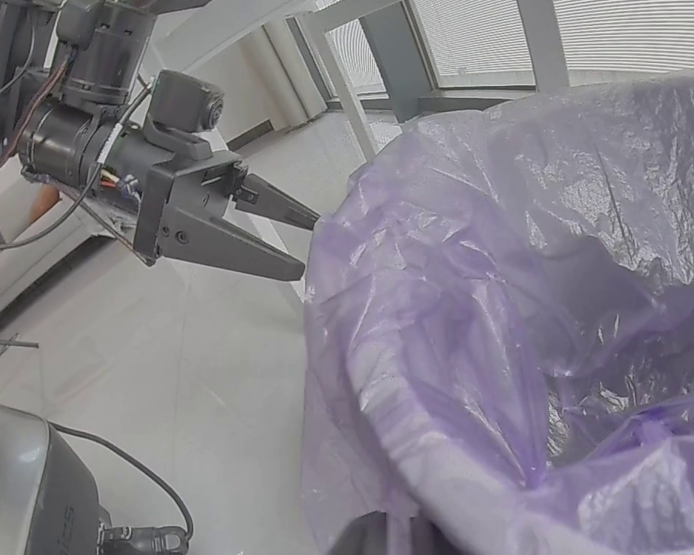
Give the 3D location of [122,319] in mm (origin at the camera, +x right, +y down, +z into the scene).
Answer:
(-634, 107, 1010)

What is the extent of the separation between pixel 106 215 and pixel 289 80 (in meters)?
2.37

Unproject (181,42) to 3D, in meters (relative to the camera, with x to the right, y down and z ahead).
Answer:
(-0.157, -0.219, 0.322)

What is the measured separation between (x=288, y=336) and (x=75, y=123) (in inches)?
15.42

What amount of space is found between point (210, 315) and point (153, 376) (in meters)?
0.16

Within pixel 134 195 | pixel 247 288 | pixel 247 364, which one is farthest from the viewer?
pixel 247 288

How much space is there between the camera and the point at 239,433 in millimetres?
432

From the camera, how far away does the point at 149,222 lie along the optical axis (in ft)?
0.65

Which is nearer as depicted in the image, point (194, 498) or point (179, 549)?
point (179, 549)

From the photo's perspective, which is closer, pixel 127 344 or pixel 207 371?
pixel 207 371

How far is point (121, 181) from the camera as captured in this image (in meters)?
0.21

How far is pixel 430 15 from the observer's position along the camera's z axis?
41.84 inches

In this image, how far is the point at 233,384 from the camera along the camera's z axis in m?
0.52

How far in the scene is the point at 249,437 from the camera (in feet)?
1.38

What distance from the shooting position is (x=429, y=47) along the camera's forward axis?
117.2 centimetres

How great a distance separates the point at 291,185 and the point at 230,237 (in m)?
1.08

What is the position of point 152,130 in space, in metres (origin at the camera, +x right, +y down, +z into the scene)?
(-0.117, -0.088, 0.214)

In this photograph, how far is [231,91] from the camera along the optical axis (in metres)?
2.46

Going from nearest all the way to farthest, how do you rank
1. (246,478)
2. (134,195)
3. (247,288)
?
(134,195) → (246,478) → (247,288)

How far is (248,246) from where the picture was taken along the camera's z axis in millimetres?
196

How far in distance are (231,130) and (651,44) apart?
8.451ft

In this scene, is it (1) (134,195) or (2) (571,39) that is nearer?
(1) (134,195)

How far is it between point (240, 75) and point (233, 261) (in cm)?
268.7
